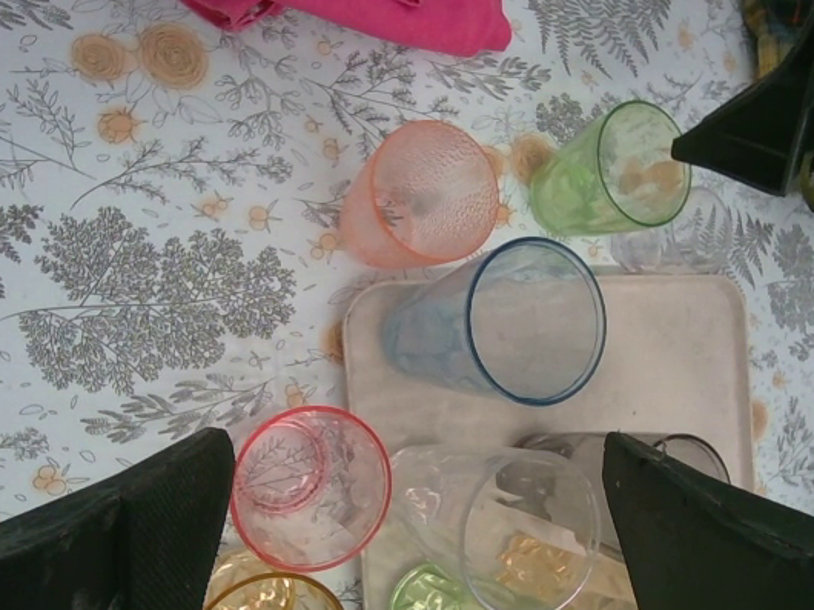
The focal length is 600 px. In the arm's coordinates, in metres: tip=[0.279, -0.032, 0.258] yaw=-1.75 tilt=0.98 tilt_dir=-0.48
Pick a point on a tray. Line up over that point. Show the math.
Tray: at (670, 374)
Going straight down, the gripper lands at: (286, 418)
Offset right in the image ≈ 0.348 m
Offset up in the image ≈ 0.031 m
Image right, in the arm's axes = (cos(yaw), sin(yaw)) = (cos(-1.75), sin(-1.75)) = (-0.178, -0.984)
Image up, in the arm's axes = (-sin(yaw), cos(yaw)) = (0.984, -0.178)
Move = offset right · image right + offset up · image up = 0.348 · (-0.178, -0.984) + 0.031 · (0.984, -0.178) = (-0.031, -0.348) m
Goal = tip + move = (0.279, -0.032) + (-0.031, -0.348) = (0.248, -0.380) m
Length of the move = √((-0.031)² + (-0.348)²) = 0.349 m
Lined up already (within 0.02 m)? 0.349 ≥ 0.02, so no
